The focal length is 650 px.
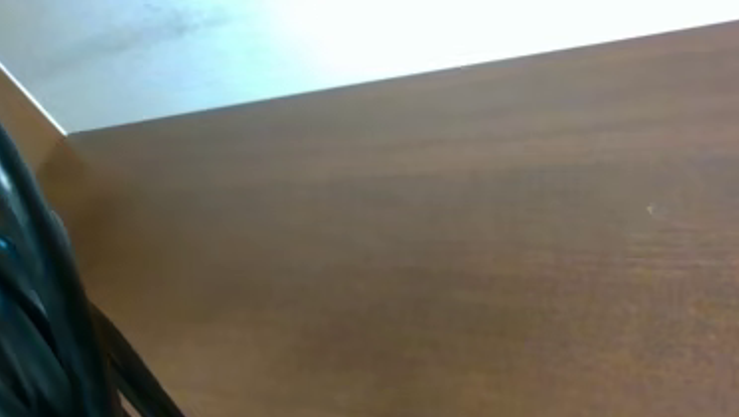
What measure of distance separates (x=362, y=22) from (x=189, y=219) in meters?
0.280

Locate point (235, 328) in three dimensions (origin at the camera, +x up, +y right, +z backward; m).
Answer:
(-0.105, -0.117, -0.548)

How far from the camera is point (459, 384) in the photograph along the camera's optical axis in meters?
0.428

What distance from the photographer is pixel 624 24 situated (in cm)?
58.7

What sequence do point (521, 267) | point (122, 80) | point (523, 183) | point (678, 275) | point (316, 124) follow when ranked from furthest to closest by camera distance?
point (122, 80), point (316, 124), point (523, 183), point (521, 267), point (678, 275)

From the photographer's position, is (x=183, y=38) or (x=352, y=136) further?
(x=183, y=38)

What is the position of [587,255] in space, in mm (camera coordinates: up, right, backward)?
(-32, 142, -458)

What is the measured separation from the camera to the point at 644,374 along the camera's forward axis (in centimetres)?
38.7

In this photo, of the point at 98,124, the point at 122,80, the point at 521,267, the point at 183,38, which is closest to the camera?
the point at 521,267

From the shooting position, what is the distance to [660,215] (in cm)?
45.7

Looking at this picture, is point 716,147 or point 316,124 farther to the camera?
point 316,124

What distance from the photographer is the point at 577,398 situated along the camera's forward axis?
0.393 meters

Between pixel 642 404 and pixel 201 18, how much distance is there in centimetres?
60.1

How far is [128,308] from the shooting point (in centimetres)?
63.6

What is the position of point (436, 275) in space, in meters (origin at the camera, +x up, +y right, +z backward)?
(-0.051, 0.048, -0.501)

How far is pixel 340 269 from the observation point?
54.7cm

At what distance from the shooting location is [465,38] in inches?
25.54

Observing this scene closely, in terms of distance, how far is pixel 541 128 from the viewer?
56.2cm

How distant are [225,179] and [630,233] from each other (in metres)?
0.433

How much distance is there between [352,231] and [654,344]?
0.842 ft

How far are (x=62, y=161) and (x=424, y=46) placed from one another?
634 mm

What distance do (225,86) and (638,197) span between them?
526 millimetres

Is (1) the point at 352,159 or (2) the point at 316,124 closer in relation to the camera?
(1) the point at 352,159
